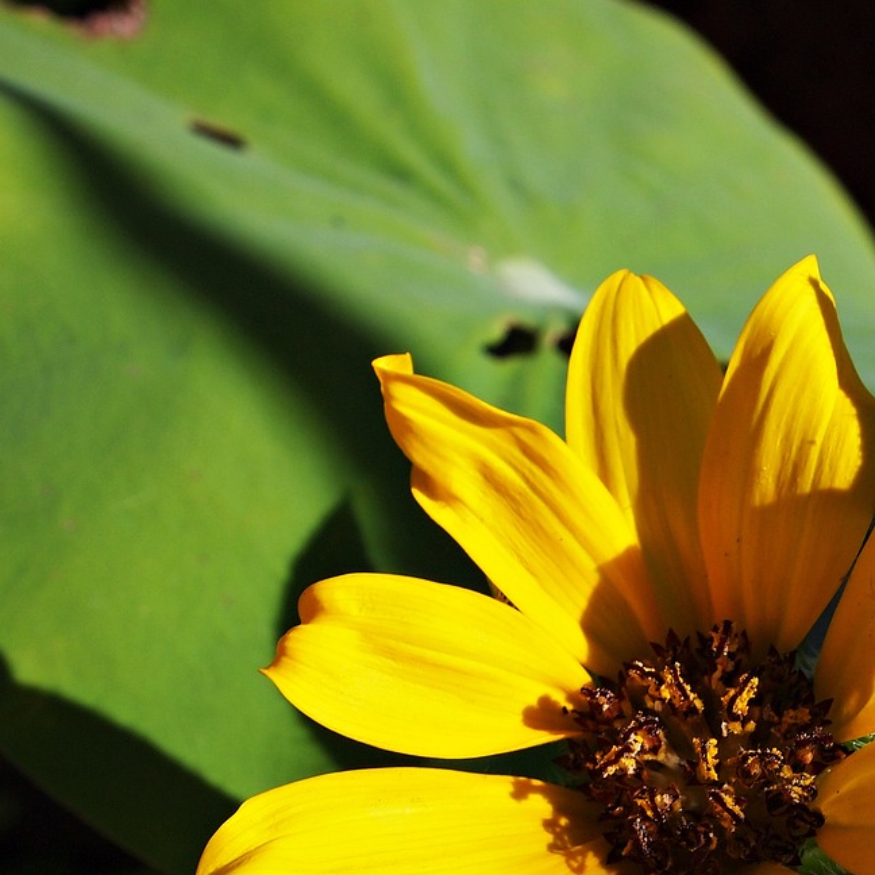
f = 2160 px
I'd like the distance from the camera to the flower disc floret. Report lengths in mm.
190
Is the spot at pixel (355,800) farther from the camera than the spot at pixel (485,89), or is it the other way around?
spot at pixel (485,89)
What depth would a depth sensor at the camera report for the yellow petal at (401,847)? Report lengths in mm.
171
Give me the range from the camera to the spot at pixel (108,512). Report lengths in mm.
222
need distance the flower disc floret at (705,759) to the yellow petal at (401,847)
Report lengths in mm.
32
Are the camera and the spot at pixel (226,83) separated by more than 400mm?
No.
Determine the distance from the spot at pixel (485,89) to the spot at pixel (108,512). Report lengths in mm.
90
